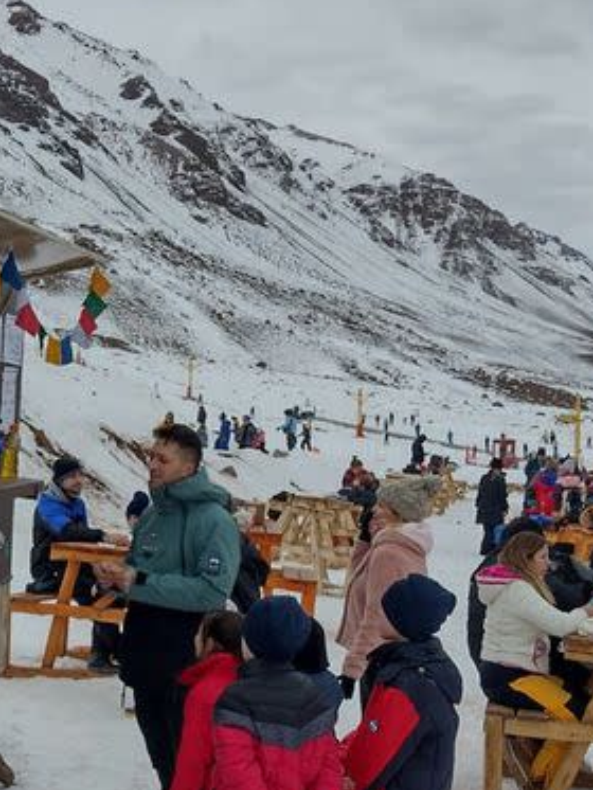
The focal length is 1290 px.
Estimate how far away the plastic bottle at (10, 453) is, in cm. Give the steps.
Opposite edges: (11, 423), (8, 479)
True size ≈ 30.2 cm
Apparent size = √((11 − 8)² + (479 − 423)²) = 56 px
Distance = focal length × true size / apparent size = 1290 × 30.2 / 56 = 695.7 cm
